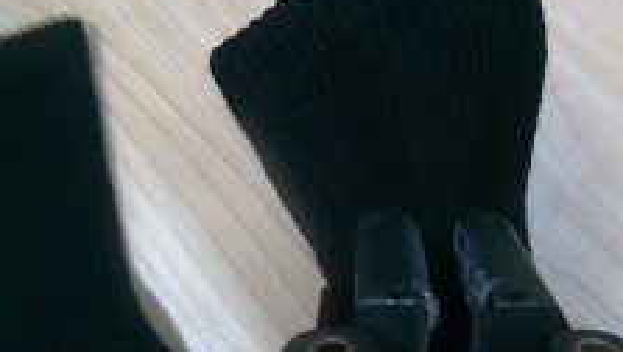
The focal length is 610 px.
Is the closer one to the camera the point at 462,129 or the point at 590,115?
the point at 462,129

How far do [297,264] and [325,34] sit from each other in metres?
0.089

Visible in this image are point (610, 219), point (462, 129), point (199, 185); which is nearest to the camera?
point (462, 129)

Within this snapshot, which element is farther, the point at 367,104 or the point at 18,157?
the point at 18,157

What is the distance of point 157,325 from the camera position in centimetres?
17.6

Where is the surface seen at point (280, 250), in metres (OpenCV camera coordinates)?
(-0.009, 0.022, 0.179)

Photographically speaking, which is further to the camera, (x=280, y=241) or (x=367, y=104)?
(x=280, y=241)

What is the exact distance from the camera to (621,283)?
0.163 meters

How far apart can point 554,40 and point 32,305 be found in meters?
0.179

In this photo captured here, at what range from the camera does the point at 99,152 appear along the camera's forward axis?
7.74 inches

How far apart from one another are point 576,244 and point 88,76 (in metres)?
0.161

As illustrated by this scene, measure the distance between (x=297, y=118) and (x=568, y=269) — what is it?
0.343ft

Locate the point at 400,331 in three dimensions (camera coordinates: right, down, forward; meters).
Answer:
(0.011, 0.019, 0.074)

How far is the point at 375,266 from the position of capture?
81mm

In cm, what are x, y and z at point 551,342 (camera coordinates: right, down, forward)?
(2.9, 2.0, 6.9)

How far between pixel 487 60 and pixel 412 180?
0.080 feet

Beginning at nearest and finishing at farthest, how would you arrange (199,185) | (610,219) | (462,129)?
(462,129), (610,219), (199,185)

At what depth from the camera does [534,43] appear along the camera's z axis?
10.5 centimetres

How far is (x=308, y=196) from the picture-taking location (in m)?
0.103

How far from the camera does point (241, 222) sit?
184 millimetres

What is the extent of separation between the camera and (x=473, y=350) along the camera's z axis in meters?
0.076

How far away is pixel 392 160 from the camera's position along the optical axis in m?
0.099
